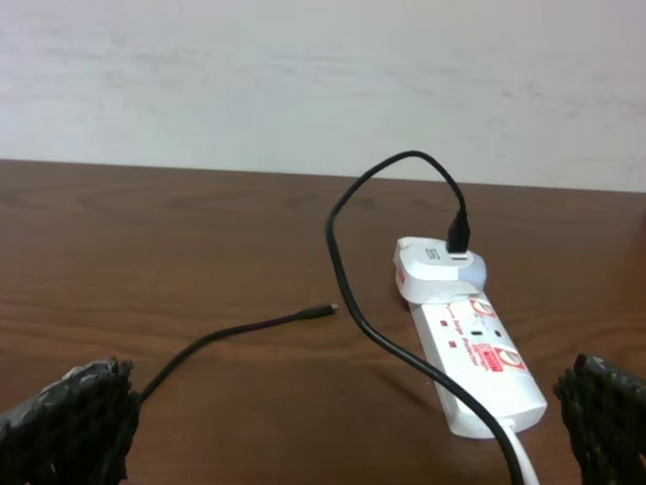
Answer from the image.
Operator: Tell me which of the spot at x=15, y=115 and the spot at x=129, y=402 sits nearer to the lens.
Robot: The spot at x=129, y=402 is closer to the camera.
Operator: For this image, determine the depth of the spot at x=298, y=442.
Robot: I'd say 0.267 m.
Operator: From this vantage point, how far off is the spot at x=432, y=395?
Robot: Roughly 0.301 m.
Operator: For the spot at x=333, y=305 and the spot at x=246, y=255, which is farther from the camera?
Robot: The spot at x=246, y=255.
